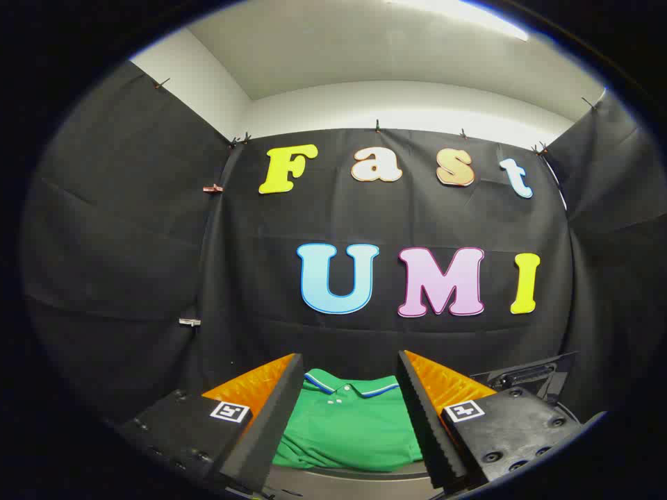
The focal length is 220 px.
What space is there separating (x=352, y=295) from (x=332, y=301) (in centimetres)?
8.5

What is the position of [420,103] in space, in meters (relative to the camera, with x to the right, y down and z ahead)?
(0.542, -1.137, 1.086)

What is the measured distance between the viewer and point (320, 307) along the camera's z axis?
86.5cm

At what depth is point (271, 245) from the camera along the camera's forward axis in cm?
96.1

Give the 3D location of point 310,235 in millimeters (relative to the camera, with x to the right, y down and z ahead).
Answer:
(-99, -69, 941)

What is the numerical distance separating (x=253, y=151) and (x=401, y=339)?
1.340 m

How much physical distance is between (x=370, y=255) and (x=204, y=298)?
790 millimetres

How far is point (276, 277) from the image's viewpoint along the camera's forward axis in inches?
36.42

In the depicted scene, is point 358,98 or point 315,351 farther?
point 358,98

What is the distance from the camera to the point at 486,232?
0.816 m

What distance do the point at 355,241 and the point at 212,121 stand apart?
1312mm

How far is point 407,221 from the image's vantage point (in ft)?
2.907

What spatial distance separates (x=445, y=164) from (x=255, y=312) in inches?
46.78

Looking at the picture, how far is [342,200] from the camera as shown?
37.58 inches

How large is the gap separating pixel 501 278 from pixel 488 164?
2.262 ft

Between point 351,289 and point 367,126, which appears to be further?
point 367,126

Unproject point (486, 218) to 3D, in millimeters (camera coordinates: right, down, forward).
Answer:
(686, -170, 829)

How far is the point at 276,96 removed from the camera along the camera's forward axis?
135.9cm

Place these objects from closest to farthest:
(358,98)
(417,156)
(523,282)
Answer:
(523,282) < (417,156) < (358,98)

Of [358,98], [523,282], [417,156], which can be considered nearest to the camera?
[523,282]

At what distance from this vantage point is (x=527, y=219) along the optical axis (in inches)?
30.95

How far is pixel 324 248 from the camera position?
91.7 centimetres

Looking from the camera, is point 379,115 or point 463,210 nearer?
point 463,210
